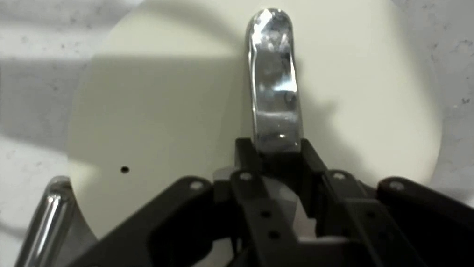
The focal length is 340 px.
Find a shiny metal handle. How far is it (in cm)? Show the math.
Position in the image: (51, 219)
Edges: (27, 231), (62, 244)
Apparent span = sqrt((62 - 27)^2 + (244 - 231)^2) = 37 px
Physical span ≈ 1.9 cm
Distance = focal length * physical span / apparent span = 340 * 1.9 / 37 = 17.5 cm
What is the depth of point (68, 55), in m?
0.171
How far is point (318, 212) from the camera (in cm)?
13.3
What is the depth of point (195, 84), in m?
0.167
